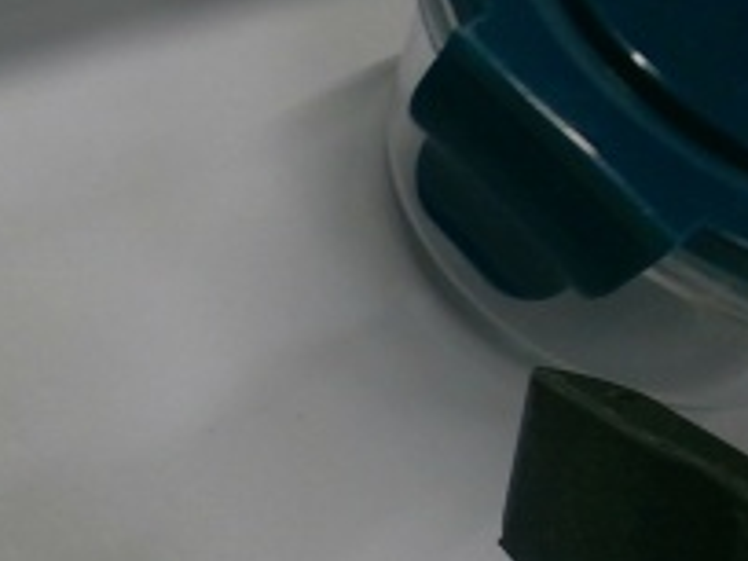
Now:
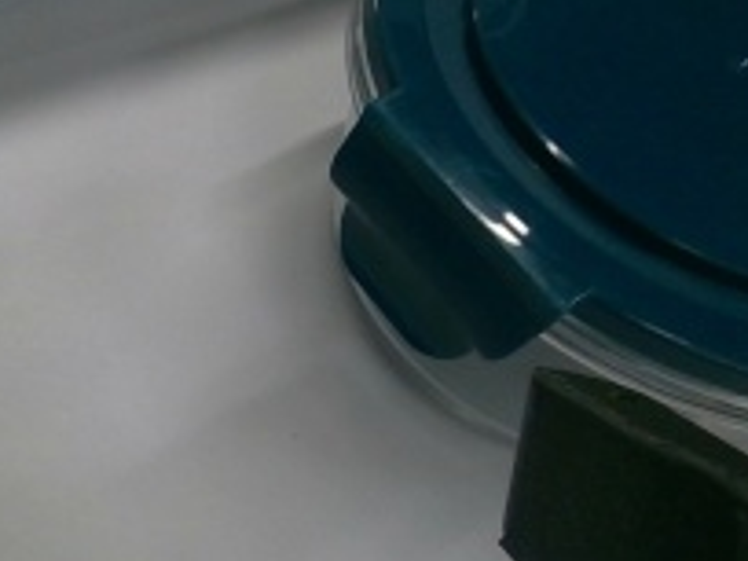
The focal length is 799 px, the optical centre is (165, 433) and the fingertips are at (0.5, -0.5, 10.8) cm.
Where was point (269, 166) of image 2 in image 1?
[320, 102]
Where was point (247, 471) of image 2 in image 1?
[285, 444]
